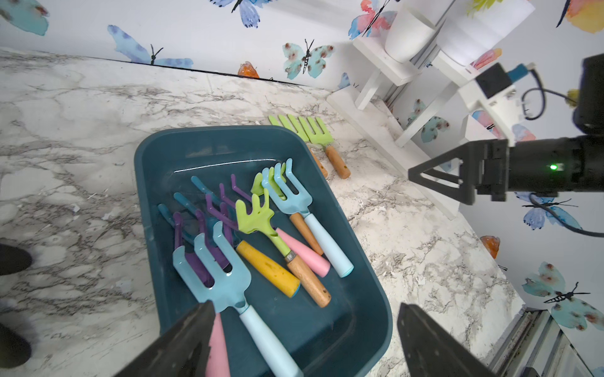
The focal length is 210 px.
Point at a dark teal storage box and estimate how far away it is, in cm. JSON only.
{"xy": [336, 338], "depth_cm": 29.8}
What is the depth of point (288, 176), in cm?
39.3
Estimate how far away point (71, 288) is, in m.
0.225
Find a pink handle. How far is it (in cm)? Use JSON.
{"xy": [319, 264], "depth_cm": 32.6}
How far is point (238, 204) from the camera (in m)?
0.286
